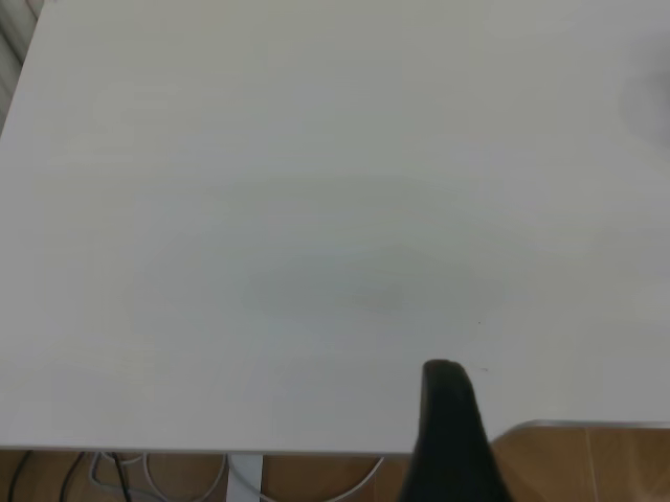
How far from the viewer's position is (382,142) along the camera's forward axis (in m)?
0.576

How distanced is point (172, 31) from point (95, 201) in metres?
0.200

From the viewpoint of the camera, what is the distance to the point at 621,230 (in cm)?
53.2

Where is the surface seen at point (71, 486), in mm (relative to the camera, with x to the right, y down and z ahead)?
(-512, 433, 1227)

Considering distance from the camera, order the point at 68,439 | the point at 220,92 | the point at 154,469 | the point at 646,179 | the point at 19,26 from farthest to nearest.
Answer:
the point at 154,469 > the point at 19,26 > the point at 220,92 > the point at 646,179 > the point at 68,439

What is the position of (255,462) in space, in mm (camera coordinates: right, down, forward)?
(-156, 372, 1171)

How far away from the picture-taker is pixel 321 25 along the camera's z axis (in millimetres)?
640

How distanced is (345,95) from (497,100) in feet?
0.459

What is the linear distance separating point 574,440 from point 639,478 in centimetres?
11.3

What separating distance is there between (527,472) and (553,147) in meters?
0.691

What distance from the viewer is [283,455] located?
1.523ft

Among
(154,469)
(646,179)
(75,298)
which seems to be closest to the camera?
(75,298)

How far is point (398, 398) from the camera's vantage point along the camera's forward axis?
0.356ft

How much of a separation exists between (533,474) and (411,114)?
0.735 m

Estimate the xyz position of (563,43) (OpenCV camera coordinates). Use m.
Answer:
(0.213, -0.208, 0.623)

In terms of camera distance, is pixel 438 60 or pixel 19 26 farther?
pixel 19 26

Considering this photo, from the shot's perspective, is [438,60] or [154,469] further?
[154,469]

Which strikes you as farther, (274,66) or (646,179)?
(274,66)

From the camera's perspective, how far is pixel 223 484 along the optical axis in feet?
3.942

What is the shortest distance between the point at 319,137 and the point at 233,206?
102mm

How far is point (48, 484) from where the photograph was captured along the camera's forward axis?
1.232 metres

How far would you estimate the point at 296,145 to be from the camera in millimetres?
576

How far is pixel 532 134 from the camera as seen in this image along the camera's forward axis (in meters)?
0.576
